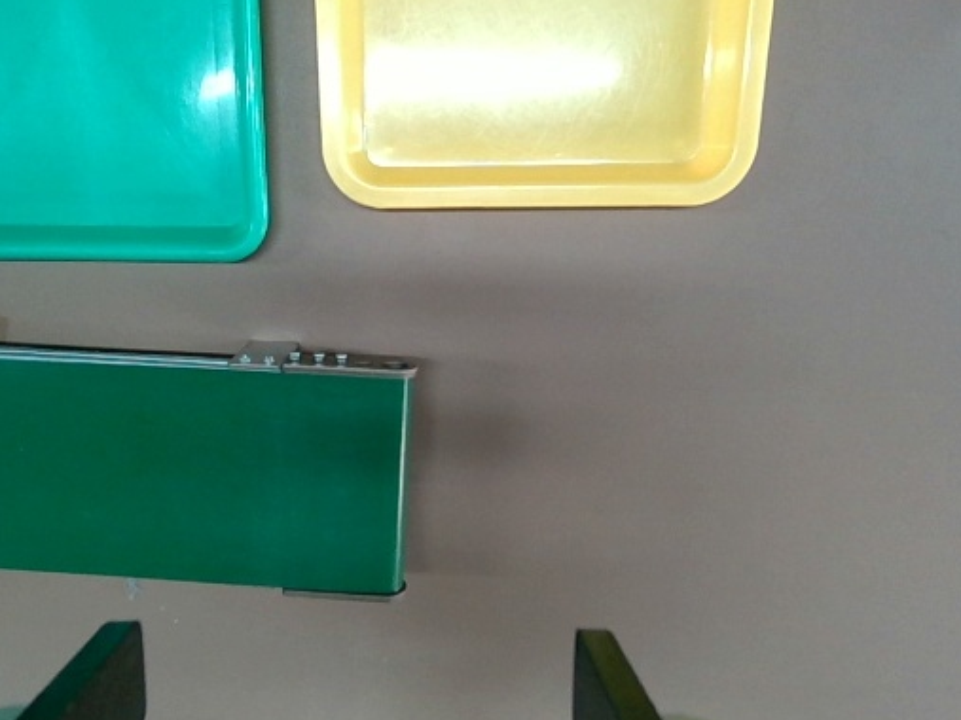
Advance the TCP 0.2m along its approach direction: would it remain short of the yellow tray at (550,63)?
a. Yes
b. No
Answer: a
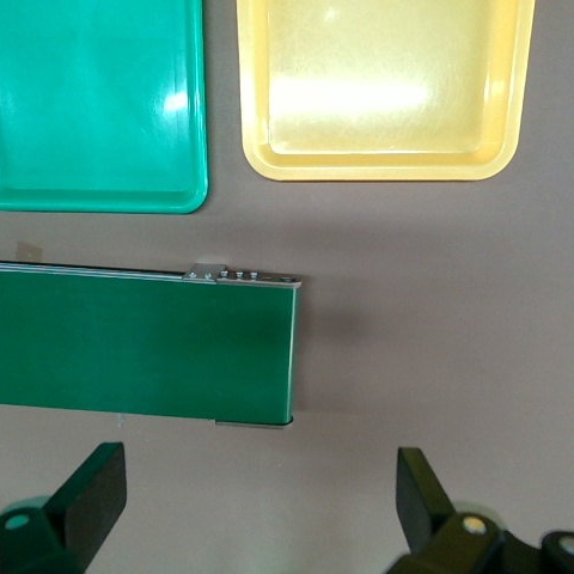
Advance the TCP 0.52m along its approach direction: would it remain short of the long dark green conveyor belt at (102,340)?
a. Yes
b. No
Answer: b
